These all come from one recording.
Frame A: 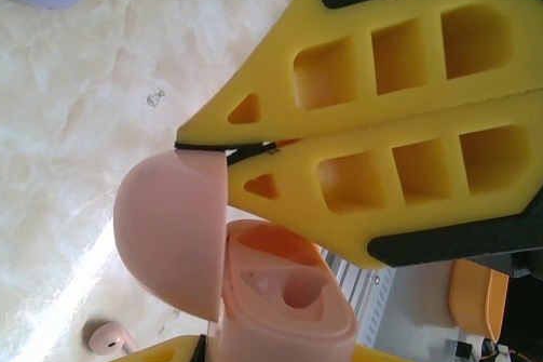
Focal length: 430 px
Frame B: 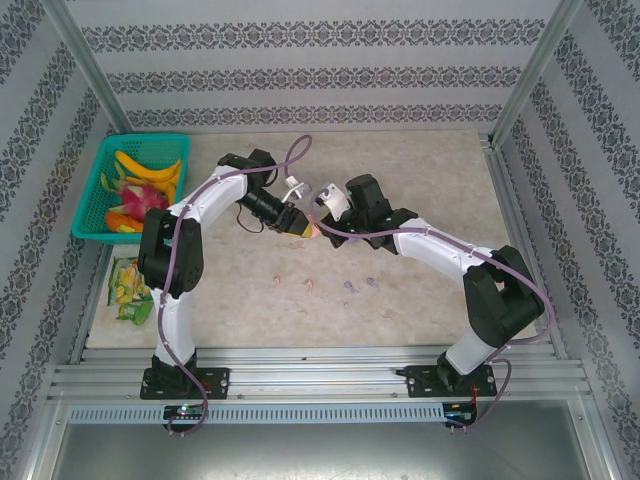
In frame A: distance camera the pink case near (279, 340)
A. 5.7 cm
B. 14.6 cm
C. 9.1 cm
A.
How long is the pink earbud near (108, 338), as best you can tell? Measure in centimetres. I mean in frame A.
2.1 cm
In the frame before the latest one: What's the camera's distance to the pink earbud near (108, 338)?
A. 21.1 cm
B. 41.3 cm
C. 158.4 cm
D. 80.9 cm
A.
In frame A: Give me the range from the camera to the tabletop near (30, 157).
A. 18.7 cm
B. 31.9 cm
A.
